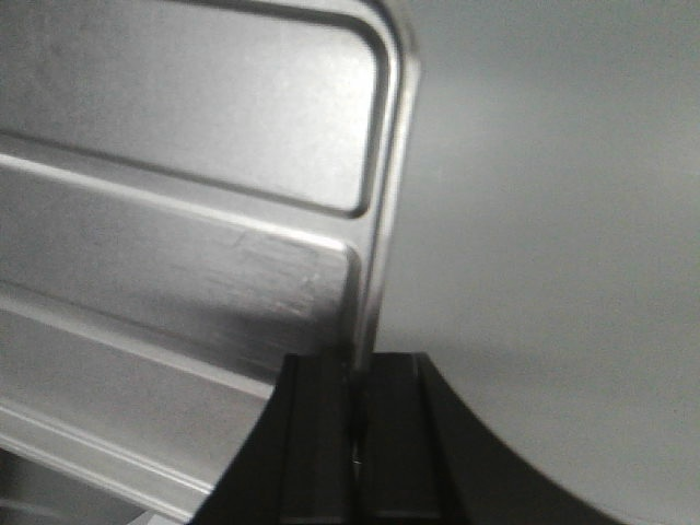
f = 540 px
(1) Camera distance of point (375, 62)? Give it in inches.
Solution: 4.3 in
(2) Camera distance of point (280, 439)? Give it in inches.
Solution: 3.3 in
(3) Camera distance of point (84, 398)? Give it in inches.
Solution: 6.0 in
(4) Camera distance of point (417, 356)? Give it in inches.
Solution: 4.4 in
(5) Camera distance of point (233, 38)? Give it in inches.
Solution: 4.6 in
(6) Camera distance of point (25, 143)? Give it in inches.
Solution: 5.2 in
